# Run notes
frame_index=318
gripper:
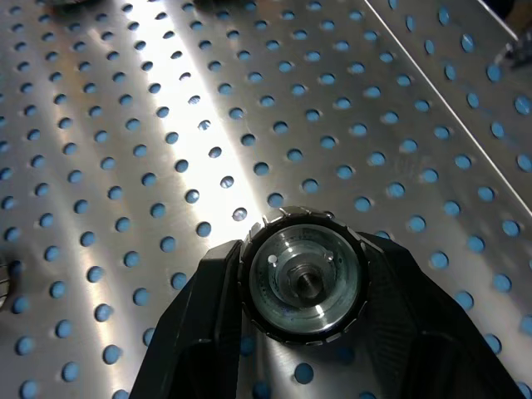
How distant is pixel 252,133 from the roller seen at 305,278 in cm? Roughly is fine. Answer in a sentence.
Between the roller seen at 305,278 and pixel 252,133, the distance is 7 centimeters.
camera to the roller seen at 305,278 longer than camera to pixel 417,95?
No
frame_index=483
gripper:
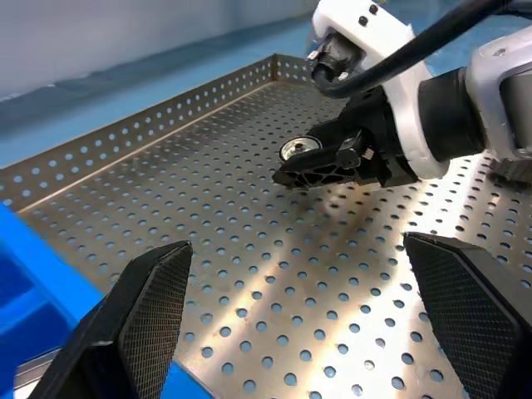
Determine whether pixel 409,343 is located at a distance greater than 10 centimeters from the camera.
Yes
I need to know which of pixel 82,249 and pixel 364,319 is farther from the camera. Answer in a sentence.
Of pixel 82,249 and pixel 364,319, the more remote from the camera is pixel 82,249.
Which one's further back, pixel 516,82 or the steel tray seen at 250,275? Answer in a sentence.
Of pixel 516,82 and the steel tray seen at 250,275, the one with the larger depth is the steel tray seen at 250,275.
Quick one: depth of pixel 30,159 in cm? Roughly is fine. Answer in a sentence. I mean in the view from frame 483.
The photo places pixel 30,159 at a depth of 28 centimeters.
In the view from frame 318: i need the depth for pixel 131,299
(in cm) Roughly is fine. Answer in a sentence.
The depth of pixel 131,299 is 12 centimeters.
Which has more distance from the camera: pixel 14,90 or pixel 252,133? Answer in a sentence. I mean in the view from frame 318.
Between pixel 14,90 and pixel 252,133, the one that lies farther from the camera is pixel 14,90.
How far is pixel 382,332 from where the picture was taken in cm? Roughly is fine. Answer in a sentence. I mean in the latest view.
From where the picture was taken, pixel 382,332 is about 19 centimeters away.
